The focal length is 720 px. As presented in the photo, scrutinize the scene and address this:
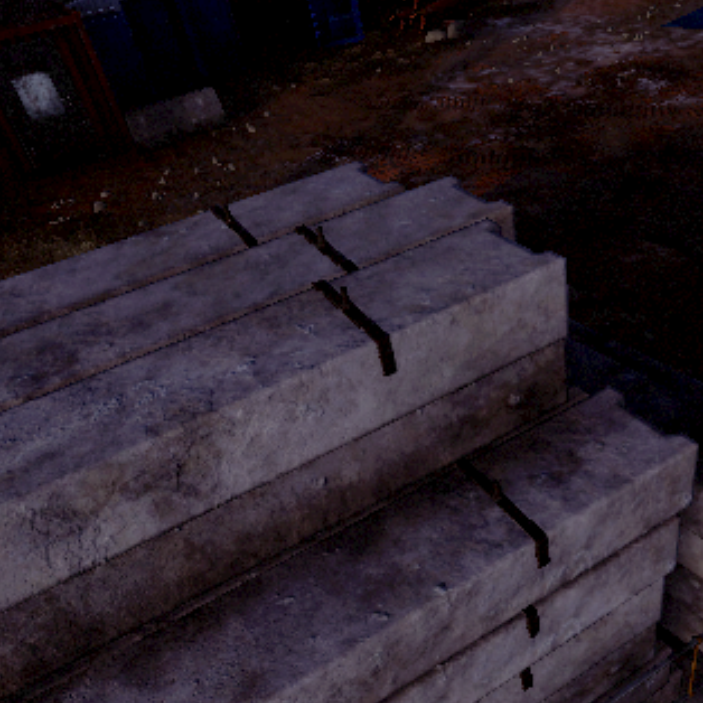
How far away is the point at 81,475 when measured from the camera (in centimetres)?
244

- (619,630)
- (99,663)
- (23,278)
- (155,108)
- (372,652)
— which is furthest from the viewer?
(155,108)

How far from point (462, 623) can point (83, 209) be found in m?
13.2

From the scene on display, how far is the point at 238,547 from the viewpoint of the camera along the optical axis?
285 cm

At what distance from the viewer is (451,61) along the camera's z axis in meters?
18.6

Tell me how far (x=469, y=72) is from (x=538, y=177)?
22.4 feet

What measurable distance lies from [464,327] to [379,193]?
1.31 m

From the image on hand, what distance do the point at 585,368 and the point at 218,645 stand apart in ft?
10.3

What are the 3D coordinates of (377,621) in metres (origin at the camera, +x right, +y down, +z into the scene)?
(0.10, 1.00, 2.55)

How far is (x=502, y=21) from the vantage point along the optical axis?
21.4 m

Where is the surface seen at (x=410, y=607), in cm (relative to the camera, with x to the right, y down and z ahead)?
(23, 96, 256)

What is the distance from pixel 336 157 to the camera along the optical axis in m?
14.3

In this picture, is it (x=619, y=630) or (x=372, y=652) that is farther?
(x=619, y=630)

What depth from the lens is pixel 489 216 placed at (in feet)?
11.3

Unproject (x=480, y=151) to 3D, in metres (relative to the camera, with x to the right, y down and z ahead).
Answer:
(2.41, -3.51, 13.27)

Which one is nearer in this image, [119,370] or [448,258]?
[119,370]

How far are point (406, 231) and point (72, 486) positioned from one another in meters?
1.83

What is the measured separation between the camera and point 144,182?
15.1 meters

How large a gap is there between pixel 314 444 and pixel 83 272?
1.68 metres

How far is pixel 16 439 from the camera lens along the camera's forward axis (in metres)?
2.68

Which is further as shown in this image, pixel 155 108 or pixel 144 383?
pixel 155 108

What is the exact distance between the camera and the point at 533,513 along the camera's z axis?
9.18 feet

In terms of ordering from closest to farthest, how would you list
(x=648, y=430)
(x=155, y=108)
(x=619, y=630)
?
(x=648, y=430) → (x=619, y=630) → (x=155, y=108)
